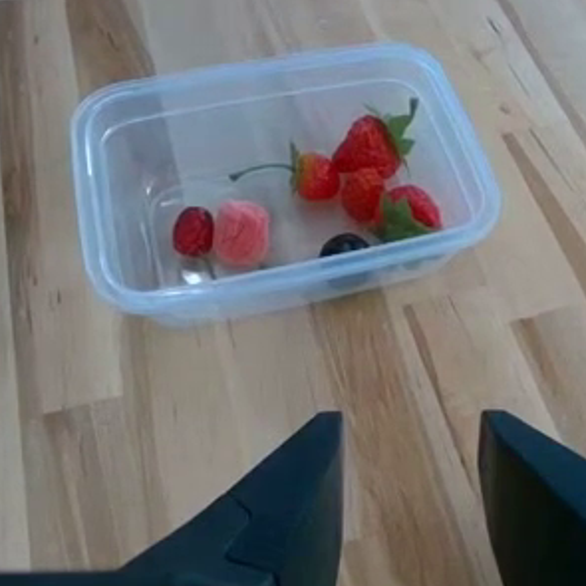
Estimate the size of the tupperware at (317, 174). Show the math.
Actual span ≈ 18.0 cm
Opposite edges: (80, 217), (479, 146)
Span in the image = √((479 - 80)² + (217 - 146)²) = 405 px
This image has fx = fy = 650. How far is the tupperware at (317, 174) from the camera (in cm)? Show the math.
Depth = focal length · actual span / span in the image = 650 · 18.0 / 405 = 28.9 cm
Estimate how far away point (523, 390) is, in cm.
29.4
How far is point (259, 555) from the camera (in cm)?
6.1
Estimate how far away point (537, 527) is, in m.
0.079
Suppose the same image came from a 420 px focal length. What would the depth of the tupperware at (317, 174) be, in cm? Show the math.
Depth = focal length · actual span / span in the image = 420 · 18.0 / 405 = 18.7 cm
